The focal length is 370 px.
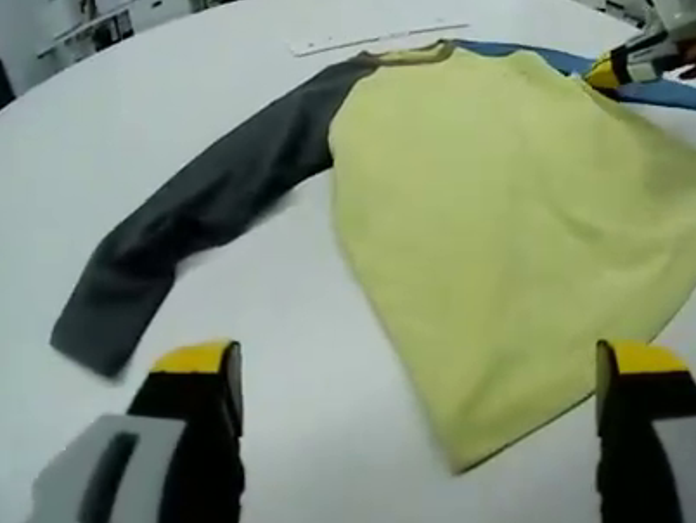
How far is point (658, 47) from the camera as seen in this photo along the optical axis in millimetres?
213

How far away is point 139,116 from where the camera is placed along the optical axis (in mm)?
416

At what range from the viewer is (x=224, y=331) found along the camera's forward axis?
215 millimetres

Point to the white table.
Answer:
[0,201]

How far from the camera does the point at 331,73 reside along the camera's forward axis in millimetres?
396

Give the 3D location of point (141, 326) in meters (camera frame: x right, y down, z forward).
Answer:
(-0.143, 0.050, 0.220)

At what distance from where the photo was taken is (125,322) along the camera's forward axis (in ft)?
0.730

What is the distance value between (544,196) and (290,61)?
1.282 feet

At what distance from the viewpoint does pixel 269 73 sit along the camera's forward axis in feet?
1.424

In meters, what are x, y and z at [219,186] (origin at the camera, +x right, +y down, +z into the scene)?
(-0.109, -0.058, 0.288)

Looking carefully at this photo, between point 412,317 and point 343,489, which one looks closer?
point 343,489

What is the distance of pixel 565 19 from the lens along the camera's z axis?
0.515 meters

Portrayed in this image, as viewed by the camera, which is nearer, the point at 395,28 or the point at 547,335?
the point at 547,335

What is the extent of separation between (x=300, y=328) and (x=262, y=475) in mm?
89

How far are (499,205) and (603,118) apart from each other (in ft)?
0.633

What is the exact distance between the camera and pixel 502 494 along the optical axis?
13.7 centimetres

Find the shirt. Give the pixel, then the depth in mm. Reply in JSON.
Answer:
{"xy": [520, 201], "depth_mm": 241}

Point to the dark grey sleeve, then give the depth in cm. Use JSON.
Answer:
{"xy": [191, 219], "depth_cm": 26.2}

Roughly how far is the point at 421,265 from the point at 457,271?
0.074 feet

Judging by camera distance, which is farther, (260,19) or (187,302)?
(260,19)
